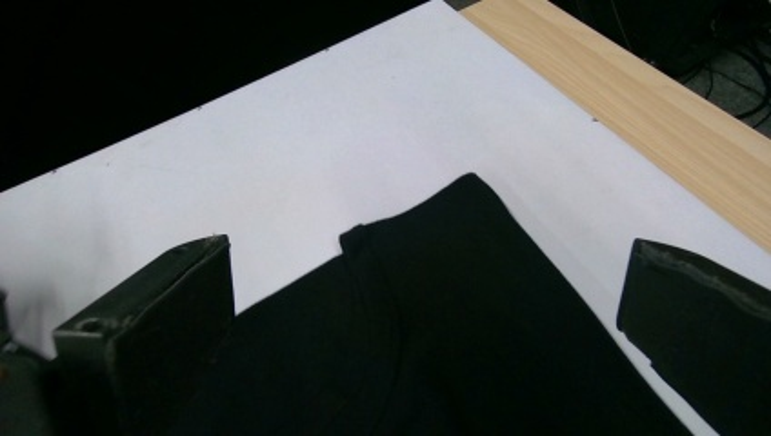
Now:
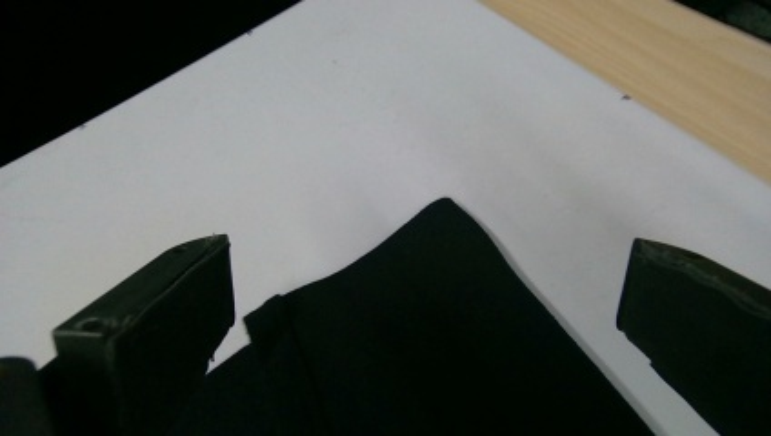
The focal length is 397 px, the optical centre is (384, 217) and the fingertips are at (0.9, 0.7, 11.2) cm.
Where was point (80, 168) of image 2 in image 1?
[202, 137]
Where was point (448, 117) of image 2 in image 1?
[474, 122]
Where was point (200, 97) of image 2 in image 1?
[292, 94]
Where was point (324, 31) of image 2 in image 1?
[384, 54]
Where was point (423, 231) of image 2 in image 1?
[456, 194]
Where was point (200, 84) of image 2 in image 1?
[291, 85]
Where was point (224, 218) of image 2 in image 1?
[315, 179]
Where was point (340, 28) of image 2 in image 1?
[397, 53]
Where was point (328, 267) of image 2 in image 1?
[388, 211]
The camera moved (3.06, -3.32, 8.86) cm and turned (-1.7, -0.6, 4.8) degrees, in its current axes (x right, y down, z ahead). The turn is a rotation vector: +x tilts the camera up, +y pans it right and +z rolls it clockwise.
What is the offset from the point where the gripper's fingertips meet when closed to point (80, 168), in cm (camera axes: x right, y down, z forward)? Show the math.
In image 1: (202, 137)
Lens distortion: small
With the camera's turn undone = (202, 137) rotated by (1.7, 0.6, -4.8) degrees = (199, 140)
Shift in x = 199 - 80 = 119 px
Pixels from centre = 199 - 384 = -185 px
Depth = (focal length * move right - pixels from centre * move ahead) / shift = (397 * 3.06 - (-185) * 8.86) / 119 = (1214.82 - (-1639.1)) / 119 = 2853.92 / 119 = 24.0 cm
Right of the camera ≈ -18.6 cm
Down from the camera ≈ -3.0 cm
From the fingertips = (right, down, depth) - fingertips = (-18.6, -3.0, 24.0) - (0.9, 0.7, 11.2) = (-19.5, -3.7, 12.8) cm
Is that point where the fingertips would close? no
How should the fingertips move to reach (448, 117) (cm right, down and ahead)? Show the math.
In image 1: (474, 122)
Lens distortion: small
With the camera's turn undone = (474, 122) rotated by (1.7, 0.6, -4.8) degrees = (470, 102)
Shift in x = 470 - 448 = 22 px
Pixels from centre = 470 - 384 = 86 px
Depth = (focal length * move right - pixels from centre * move ahead) / shift = (397 * 3.06 - 86 * 8.86) / 22 = (1214.82 - 761.96) / 22 = 452.86 / 22 = 20.6 cm
Right of the camera = (x - centre x) * depth / focal length = (448 - 384) * 20.6 / 397 = 3.3 cm
Down from the camera = (y - centre y) * depth / focal length = (117 - 217) * 20.6 / 397 = -5.2 cm
From the fingertips = (right, down, depth) - fingertips = (3.3, -5.2, 20.6) - (0.9, 0.7, 11.2) = (2.4, -5.9, 9.4) cm
Is that point where the fingertips would close? no
